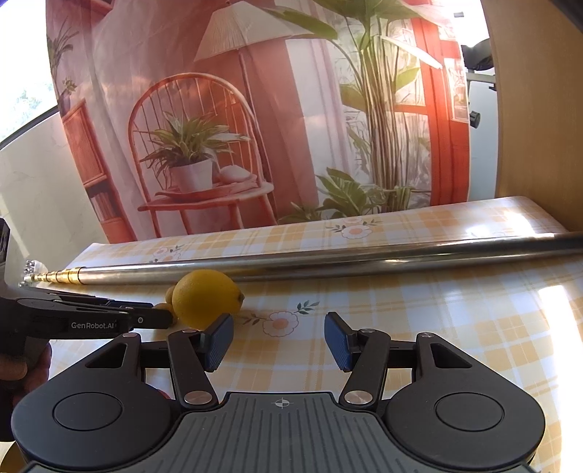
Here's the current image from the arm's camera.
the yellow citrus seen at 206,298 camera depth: 8.6 inches
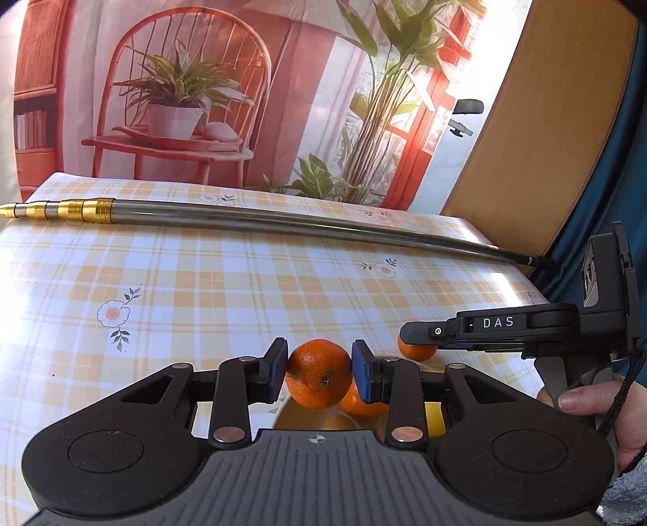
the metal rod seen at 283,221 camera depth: 14.7 inches
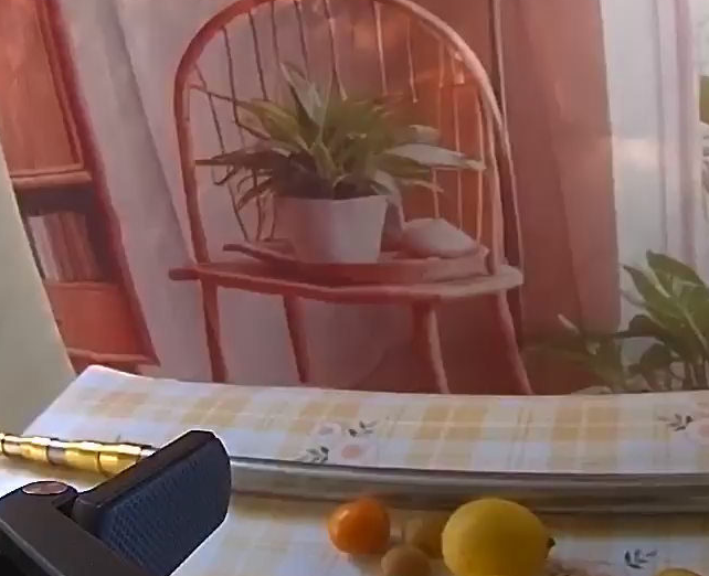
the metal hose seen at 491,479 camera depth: 20.9 inches
